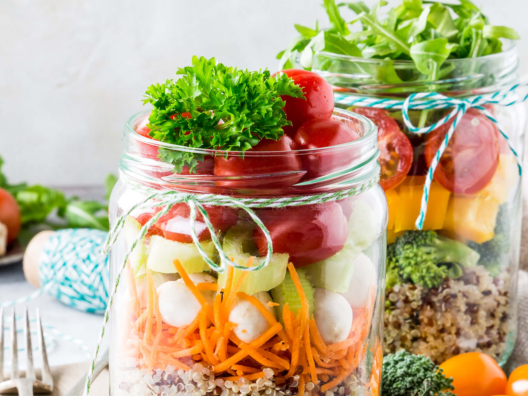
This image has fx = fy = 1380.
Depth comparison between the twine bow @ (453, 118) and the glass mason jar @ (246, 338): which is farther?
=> twine bow
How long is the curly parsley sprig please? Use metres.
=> 0.053
